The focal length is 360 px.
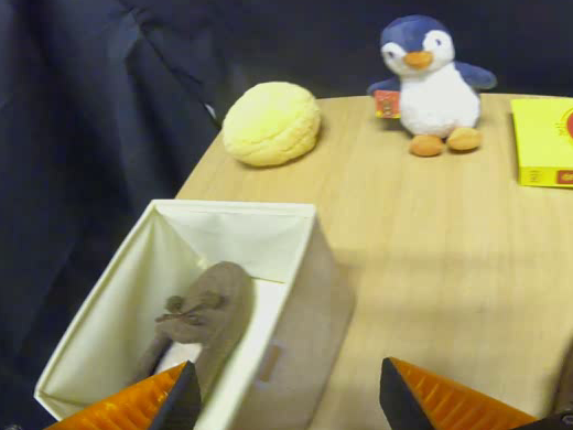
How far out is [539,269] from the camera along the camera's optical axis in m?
0.327

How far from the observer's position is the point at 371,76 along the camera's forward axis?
72.1 cm

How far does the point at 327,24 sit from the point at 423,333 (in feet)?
2.210

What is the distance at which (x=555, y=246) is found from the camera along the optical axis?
0.334m

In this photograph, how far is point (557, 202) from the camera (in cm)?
36.6

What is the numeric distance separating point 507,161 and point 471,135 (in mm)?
69

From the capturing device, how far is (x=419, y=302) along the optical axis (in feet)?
1.180

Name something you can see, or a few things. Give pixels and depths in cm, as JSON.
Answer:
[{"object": "plush penguin", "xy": [432, 85], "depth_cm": 43.4}, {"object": "round wooden table", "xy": [454, 273], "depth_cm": 36.6}, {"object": "round yellow bun-like toy", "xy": [270, 124], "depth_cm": 52.1}, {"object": "cream fabric storage box", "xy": [294, 329], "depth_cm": 24.3}]

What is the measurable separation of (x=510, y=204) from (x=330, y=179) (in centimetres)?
26.2

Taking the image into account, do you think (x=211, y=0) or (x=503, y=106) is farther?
(x=211, y=0)

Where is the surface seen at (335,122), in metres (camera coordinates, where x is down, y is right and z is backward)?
(-0.189, 0.087, -0.625)

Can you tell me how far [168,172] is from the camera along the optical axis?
0.964 m

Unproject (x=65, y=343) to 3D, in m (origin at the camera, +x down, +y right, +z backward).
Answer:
(0.135, -0.205, -0.270)

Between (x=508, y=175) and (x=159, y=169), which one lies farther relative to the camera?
(x=159, y=169)

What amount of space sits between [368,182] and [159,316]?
1.123 feet

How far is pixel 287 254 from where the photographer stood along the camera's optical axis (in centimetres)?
33.5

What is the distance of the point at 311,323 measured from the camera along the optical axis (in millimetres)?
269

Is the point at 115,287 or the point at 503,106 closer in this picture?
the point at 115,287
